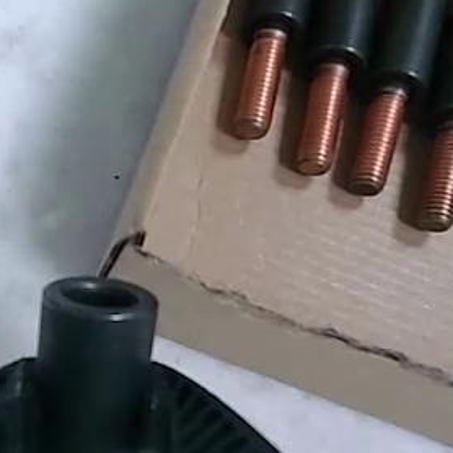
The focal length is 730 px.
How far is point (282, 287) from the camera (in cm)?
18.9
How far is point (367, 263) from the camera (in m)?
0.195
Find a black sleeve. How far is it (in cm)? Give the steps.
Position in the image: (92, 442)
Opposite edges: (23, 391), (150, 400)
Span in pixels = √((150 − 23)² + (400 − 391)²) = 127 px
Physical span ≈ 2.2 cm
Depth = focal length × physical span ÷ span in pixels = 730 × 2.2 ÷ 127 = 12.6 cm
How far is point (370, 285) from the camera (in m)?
0.193
